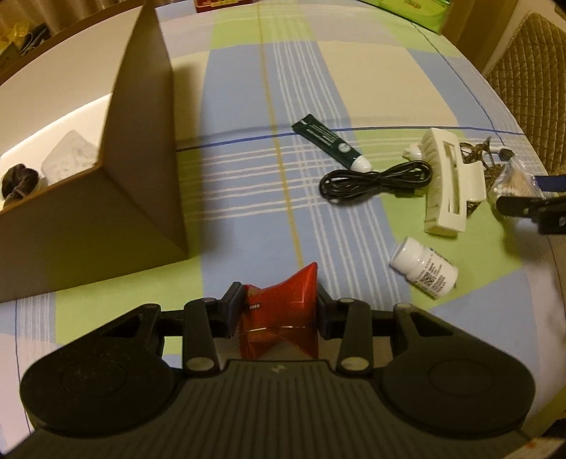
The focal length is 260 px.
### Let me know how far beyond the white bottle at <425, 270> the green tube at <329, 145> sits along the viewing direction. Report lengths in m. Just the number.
0.061

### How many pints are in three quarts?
There are six pints in three quarts.

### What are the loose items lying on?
They are lying on a table covered with a blue, green and white checked cloth.

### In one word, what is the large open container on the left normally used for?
Storage

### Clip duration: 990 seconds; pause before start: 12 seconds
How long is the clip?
The clip is 990 seconds long.

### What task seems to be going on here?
Grippers seem to be picking up small items from the table, perhaps to put them in the open box.

